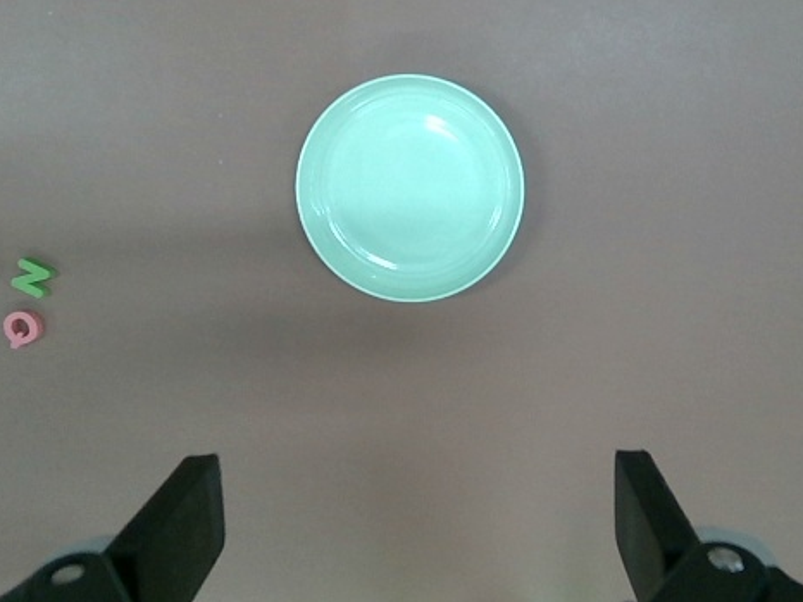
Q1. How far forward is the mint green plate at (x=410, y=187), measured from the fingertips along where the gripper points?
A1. 44.4 centimeters

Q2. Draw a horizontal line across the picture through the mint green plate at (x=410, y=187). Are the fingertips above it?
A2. no

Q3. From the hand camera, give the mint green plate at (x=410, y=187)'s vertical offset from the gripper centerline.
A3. 4.0 centimeters up

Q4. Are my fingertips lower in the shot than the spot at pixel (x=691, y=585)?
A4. no

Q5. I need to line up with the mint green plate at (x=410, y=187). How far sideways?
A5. 3.1 centimeters to the left

